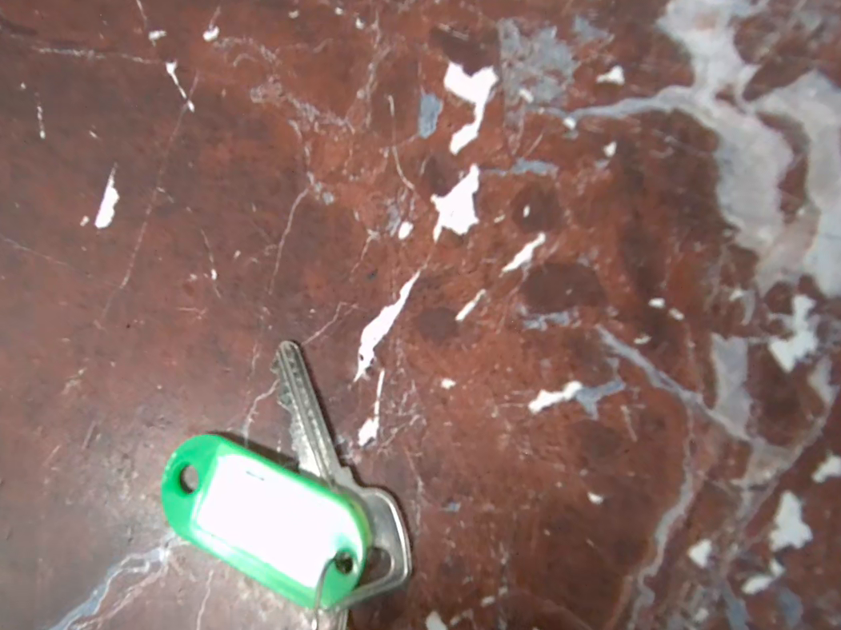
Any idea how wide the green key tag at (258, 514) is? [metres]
0.021 metres.
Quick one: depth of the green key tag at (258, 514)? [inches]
4.3 inches.
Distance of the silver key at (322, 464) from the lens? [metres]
0.114 metres.
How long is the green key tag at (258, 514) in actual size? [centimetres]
4.7 centimetres.
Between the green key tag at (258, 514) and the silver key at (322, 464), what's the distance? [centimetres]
1.6 centimetres.
